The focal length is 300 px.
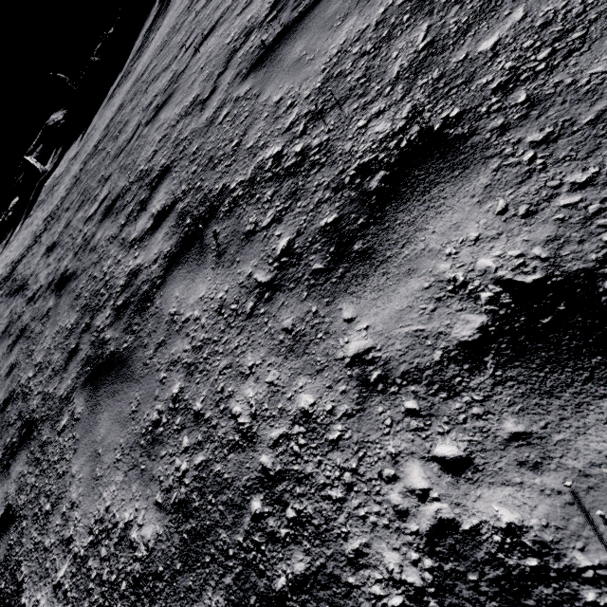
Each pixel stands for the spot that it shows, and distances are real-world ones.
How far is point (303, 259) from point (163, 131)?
5.21 m

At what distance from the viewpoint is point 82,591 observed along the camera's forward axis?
213cm

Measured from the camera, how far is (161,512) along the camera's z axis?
1.88 meters

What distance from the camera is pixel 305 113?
97.9 inches

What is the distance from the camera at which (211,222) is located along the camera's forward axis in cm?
289

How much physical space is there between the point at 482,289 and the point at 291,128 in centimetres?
213

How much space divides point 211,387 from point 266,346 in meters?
0.52

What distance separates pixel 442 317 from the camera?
121cm

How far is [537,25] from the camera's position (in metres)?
1.42

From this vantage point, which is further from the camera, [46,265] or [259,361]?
[46,265]

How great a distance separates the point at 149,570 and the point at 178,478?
51cm

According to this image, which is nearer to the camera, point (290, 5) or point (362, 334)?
point (362, 334)

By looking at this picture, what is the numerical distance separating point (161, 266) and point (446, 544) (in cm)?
325

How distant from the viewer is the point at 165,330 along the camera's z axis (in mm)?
2686

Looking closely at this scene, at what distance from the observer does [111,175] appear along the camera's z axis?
23.8ft

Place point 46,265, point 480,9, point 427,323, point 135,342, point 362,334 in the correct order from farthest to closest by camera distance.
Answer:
point 46,265, point 135,342, point 480,9, point 362,334, point 427,323

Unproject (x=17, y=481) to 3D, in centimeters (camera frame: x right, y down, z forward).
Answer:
(-366, 228, 388)

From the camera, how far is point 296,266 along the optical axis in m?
1.88

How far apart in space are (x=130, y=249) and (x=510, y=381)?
455 cm

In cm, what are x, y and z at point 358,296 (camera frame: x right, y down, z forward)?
(28, -4, 151)

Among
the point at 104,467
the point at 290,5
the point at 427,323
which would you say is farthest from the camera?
the point at 290,5

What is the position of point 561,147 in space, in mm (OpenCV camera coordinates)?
(986, -597, 1162)

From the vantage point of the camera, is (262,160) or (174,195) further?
(174,195)
